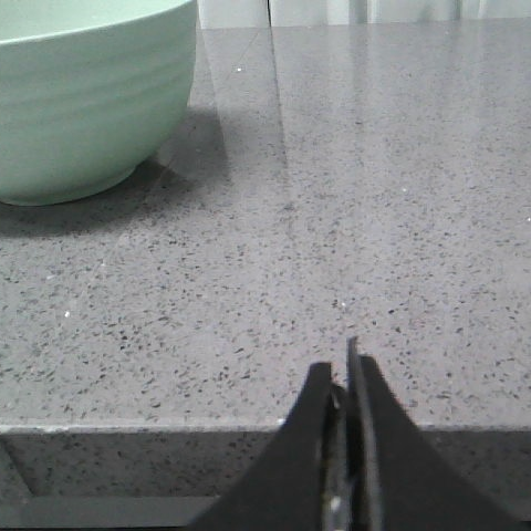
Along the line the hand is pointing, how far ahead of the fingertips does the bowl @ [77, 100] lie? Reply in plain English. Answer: 159 millimeters or so.
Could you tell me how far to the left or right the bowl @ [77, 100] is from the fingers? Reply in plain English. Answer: It's 120 millimeters to the left.
